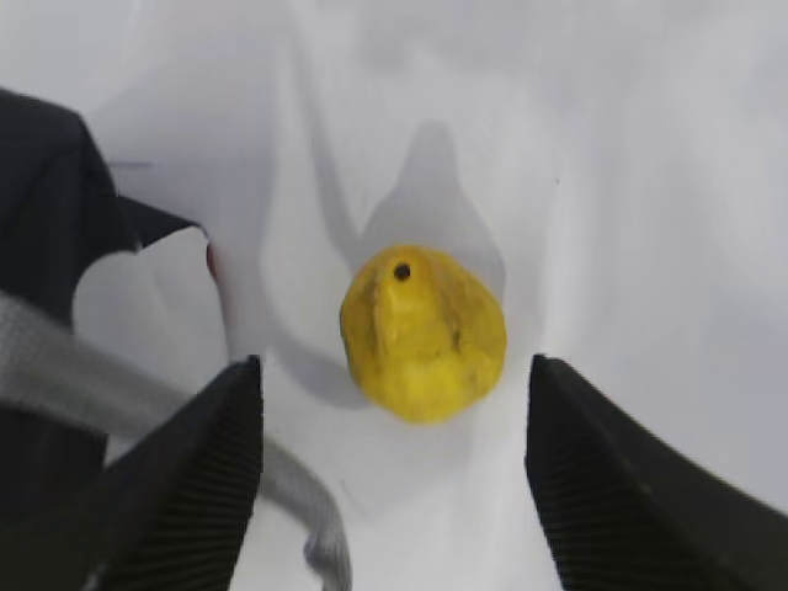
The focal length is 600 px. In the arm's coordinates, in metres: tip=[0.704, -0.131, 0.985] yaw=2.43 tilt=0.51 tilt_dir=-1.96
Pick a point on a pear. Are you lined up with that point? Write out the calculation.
Pear: at (421, 330)
Spot straight below the gripper: (433, 356)
Gap right in the image ≈ -0.003 m
Gap up in the image ≈ 0.009 m
Image right, in the arm's axes = (cos(yaw), sin(yaw)) = (cos(2.43), sin(2.43)) = (-0.757, 0.653)
Image up, in the arm's axes = (-sin(yaw), cos(yaw)) = (-0.653, -0.757)
Move = gap right × image right + gap up × image up = -0.003 × (-0.757, 0.653) + 0.009 × (-0.653, -0.757) = (-0.004, -0.009) m
New position = tip + move = (0.704, -0.131) + (-0.004, -0.009) = (0.700, -0.140) m
Distance to move = √((-0.004)² + (-0.009)²) = 0.010 m
Lined up (within 0.02 m)? 0.010 < 0.02, so yes
